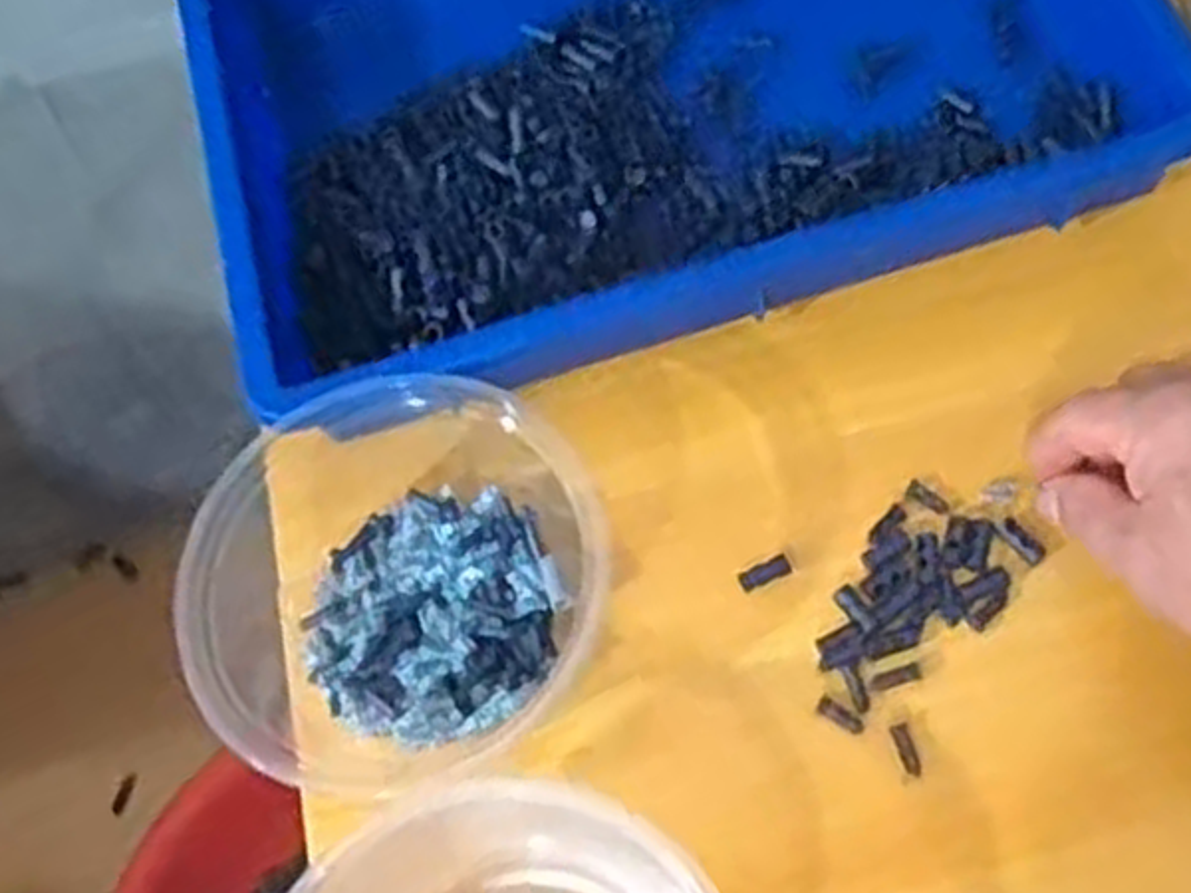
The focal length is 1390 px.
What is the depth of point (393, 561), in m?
0.44
